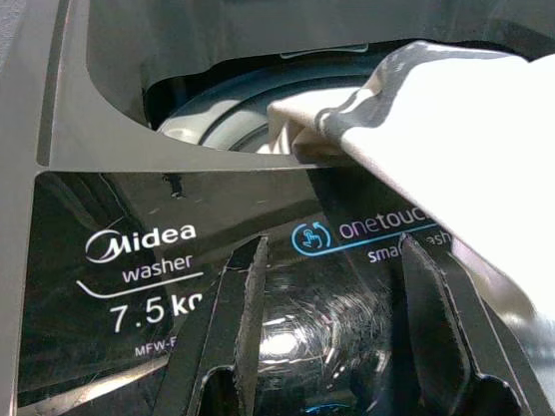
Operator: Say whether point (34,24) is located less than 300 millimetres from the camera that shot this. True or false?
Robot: True
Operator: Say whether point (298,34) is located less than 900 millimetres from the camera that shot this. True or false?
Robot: True
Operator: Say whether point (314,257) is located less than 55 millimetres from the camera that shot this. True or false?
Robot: False
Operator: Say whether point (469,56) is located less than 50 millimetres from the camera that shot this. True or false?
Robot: False
